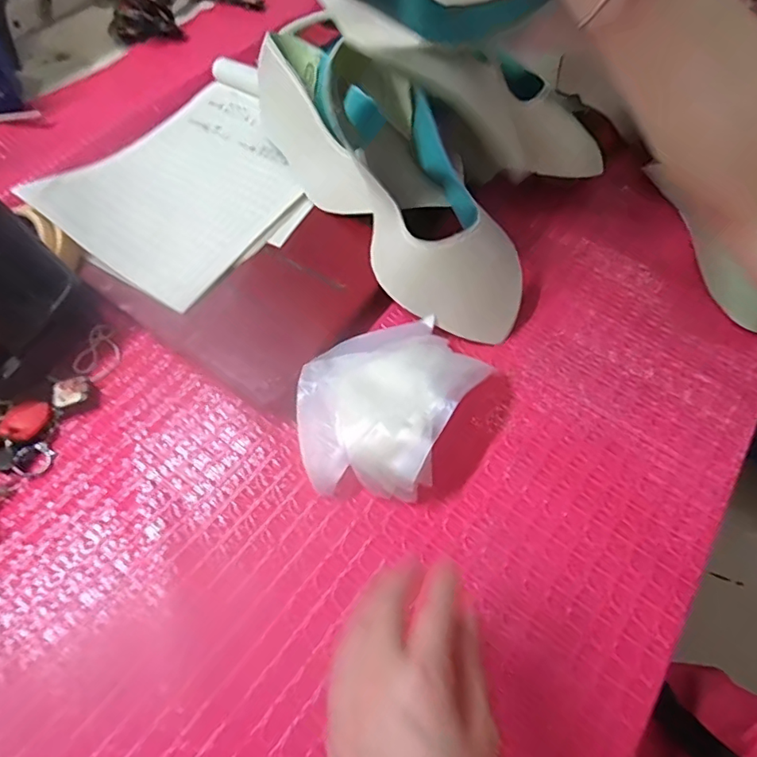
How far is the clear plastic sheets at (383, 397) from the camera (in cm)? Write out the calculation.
Edges: (301, 371), (493, 371)
True span ≈ 14.5 cm
Span in pixels = 493 - 301 = 192 px
Focal length ≈ 530 px
Depth = focal length · true span / span in pixels = 530 · 14.5 / 192 = 40.0 cm
